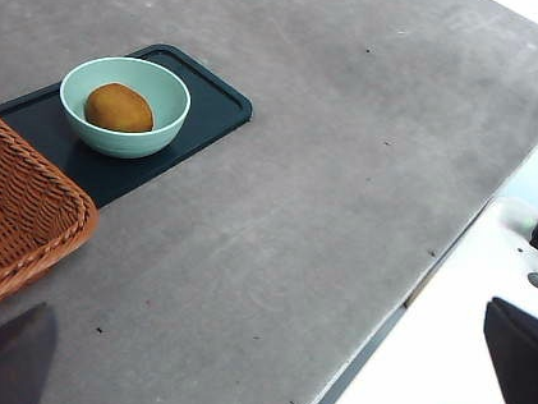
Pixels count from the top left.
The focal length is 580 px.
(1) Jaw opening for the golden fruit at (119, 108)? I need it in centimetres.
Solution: About 6.2 centimetres across.
